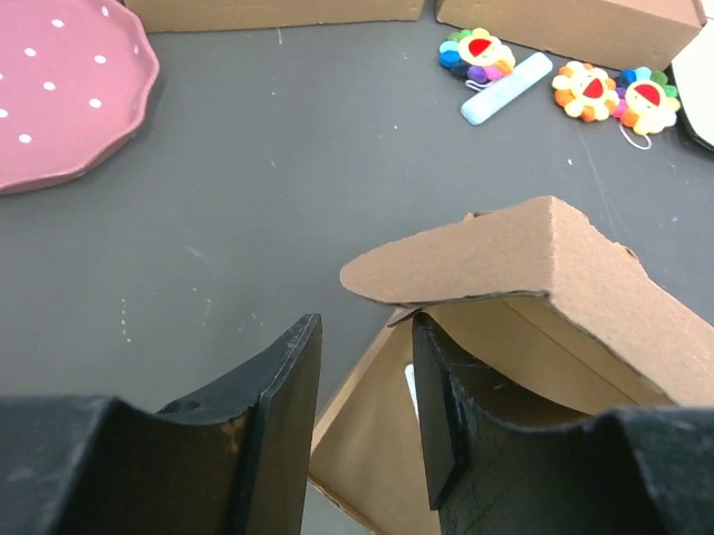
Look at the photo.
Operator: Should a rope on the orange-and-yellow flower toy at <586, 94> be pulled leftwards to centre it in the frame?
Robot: yes
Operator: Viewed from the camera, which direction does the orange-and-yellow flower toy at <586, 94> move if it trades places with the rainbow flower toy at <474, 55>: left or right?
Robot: left
